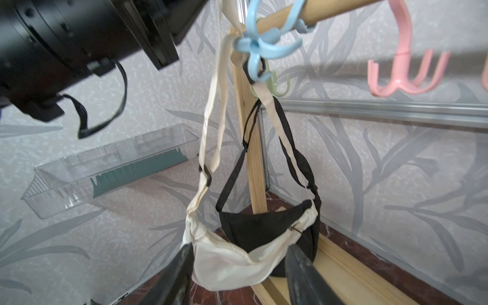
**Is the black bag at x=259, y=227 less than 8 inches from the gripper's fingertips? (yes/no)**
No

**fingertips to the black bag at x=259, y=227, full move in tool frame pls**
Right 2.3 inches, down 12.4 inches, forward 11.7 inches

